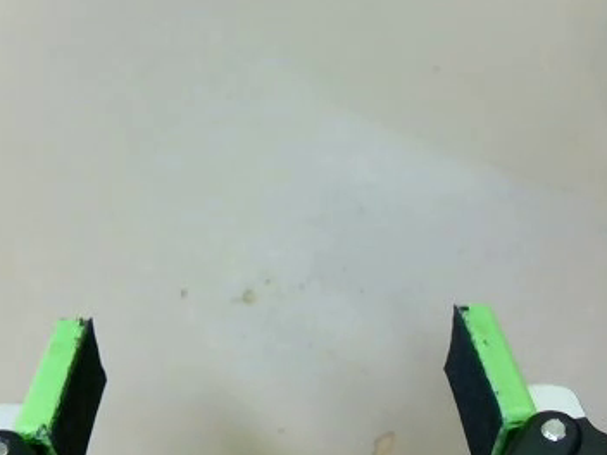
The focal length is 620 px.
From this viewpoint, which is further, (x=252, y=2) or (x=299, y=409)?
(x=252, y=2)

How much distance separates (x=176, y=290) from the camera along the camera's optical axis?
24.8cm

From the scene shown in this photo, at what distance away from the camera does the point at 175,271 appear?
0.817ft

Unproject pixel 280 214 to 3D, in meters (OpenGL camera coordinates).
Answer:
(-0.009, 0.005, -0.250)

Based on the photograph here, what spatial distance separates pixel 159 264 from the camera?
250mm

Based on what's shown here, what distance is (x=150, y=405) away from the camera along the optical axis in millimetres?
239

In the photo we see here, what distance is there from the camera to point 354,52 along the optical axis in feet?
0.857

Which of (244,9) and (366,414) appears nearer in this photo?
(366,414)

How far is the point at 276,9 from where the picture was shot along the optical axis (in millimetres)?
268

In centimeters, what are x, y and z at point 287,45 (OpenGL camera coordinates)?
(-0.6, 7.9, -26.5)

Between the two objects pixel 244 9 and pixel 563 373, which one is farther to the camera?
pixel 244 9

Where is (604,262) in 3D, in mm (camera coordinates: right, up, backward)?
(122, -16, -235)

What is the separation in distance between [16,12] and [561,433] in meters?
0.301

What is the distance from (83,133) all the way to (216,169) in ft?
0.211

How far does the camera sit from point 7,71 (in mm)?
274

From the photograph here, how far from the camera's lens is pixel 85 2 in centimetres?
27.9

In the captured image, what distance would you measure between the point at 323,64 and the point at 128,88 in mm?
87

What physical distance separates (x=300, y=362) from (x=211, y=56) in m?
0.136

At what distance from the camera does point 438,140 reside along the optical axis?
0.251 metres

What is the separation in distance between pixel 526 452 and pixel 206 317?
17.1cm

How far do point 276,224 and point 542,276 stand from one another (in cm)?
10.8
